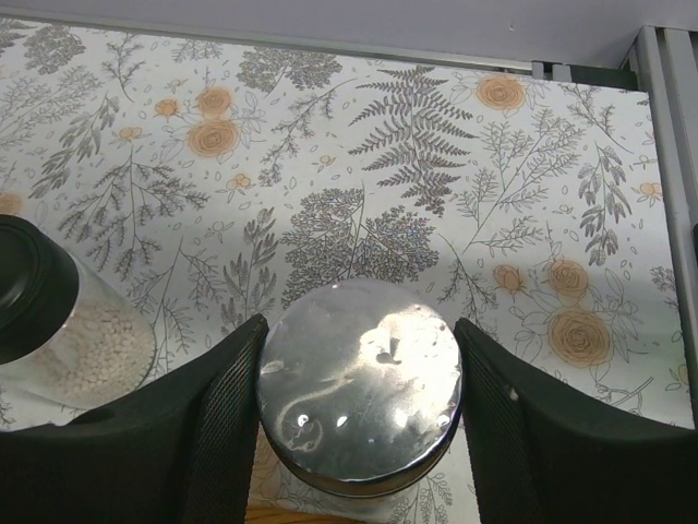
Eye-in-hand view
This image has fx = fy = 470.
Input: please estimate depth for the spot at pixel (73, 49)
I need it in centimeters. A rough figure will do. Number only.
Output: 44
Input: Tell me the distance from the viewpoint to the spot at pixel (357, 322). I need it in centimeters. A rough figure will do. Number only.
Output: 13
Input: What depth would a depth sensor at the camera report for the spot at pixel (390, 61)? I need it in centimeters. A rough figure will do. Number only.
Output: 41
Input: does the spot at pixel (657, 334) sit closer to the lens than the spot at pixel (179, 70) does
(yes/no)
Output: Yes
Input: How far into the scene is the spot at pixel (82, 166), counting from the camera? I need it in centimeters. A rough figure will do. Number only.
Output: 37
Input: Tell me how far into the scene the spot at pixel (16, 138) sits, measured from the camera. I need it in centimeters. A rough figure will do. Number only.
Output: 39
